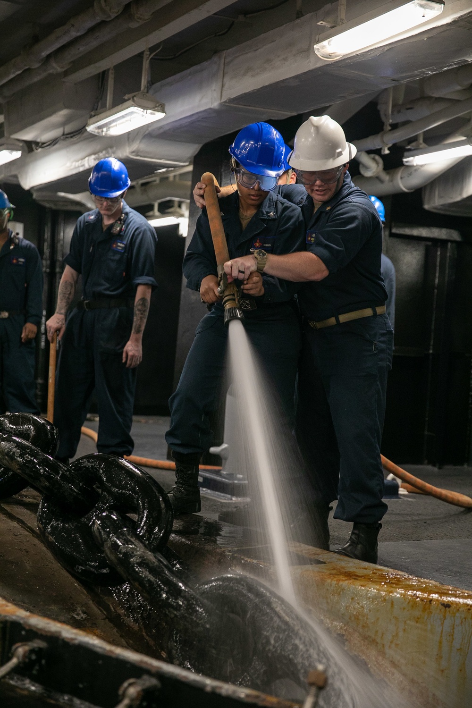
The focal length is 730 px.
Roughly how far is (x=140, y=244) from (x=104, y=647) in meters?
3.83

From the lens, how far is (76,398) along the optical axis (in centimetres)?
496

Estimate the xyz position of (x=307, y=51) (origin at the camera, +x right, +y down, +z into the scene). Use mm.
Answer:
(424, -1794, 4316)

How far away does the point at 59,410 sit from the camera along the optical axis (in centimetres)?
492

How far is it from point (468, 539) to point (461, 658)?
7.83 feet

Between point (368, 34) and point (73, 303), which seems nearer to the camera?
point (368, 34)

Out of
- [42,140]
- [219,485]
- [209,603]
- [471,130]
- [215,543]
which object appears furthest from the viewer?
[42,140]

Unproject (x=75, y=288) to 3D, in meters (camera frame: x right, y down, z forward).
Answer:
(-1.16, -0.47, 5.26)

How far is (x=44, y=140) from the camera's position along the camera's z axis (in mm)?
7691

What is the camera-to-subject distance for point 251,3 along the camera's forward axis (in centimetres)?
536

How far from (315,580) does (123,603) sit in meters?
0.62

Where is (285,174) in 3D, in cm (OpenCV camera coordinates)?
(29, -105, 426)

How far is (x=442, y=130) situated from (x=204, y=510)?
4869mm

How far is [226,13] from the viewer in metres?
5.50

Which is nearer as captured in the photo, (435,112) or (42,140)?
(435,112)

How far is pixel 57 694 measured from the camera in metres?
1.43

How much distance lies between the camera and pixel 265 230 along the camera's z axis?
131 inches

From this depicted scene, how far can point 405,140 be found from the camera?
7.64 meters

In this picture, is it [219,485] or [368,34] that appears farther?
[219,485]

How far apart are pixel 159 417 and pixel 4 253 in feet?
18.6

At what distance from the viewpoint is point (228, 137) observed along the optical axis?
6230mm

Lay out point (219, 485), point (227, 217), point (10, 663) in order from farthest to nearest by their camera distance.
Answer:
1. point (219, 485)
2. point (227, 217)
3. point (10, 663)

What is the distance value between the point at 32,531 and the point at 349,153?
2.03 meters
